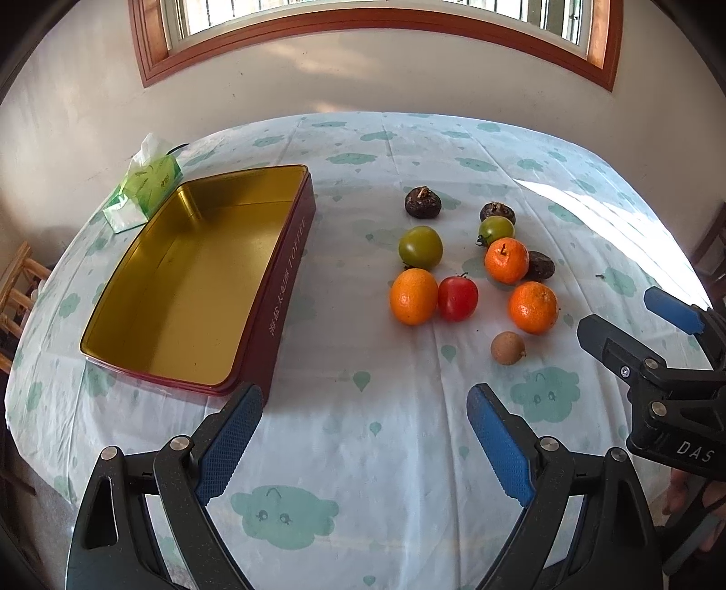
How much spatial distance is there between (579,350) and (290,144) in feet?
1.646

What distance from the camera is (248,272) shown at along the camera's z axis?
241 millimetres

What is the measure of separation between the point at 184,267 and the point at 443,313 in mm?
257

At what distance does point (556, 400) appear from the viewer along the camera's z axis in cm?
16.5

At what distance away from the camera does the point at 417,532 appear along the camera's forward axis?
124mm

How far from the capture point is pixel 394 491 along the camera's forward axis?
0.140m

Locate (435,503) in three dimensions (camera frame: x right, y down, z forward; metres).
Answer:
(0.043, 0.117, 0.134)

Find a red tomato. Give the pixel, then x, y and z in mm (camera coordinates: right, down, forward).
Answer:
(457,298), at (66, -6, 191)

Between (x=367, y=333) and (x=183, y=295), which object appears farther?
(x=183, y=295)

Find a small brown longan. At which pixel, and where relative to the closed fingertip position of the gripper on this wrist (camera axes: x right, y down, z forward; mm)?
(507, 347), offset (98, -7, 41)

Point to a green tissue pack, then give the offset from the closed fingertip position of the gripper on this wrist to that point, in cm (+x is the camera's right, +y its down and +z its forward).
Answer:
[145,186], offset (-32.7, -21.6, 16.3)

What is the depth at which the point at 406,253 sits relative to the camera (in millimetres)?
222

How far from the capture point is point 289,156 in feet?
1.253

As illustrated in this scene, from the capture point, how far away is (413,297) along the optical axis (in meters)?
0.185

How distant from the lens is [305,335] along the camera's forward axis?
0.204 meters

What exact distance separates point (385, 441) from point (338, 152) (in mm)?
392

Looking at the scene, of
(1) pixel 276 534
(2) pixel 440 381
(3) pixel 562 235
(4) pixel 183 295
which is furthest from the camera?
(3) pixel 562 235

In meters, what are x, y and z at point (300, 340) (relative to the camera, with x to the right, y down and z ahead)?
(-0.047, 0.024, 0.202)

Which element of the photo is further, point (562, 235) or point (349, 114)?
point (349, 114)

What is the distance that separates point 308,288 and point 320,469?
14.1cm

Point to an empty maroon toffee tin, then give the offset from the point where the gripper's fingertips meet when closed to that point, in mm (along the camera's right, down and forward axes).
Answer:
[291, 272], offset (-59, -63, 90)
